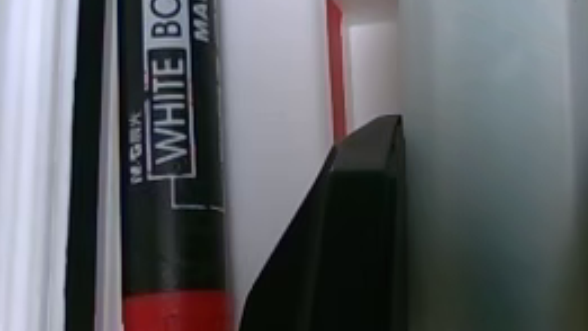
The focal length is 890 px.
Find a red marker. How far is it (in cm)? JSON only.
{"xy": [167, 244], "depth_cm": 14.7}
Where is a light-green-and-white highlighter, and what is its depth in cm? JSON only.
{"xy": [492, 176], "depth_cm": 10.4}
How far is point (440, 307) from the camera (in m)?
0.10
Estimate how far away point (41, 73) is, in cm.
15.9
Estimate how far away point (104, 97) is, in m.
0.16
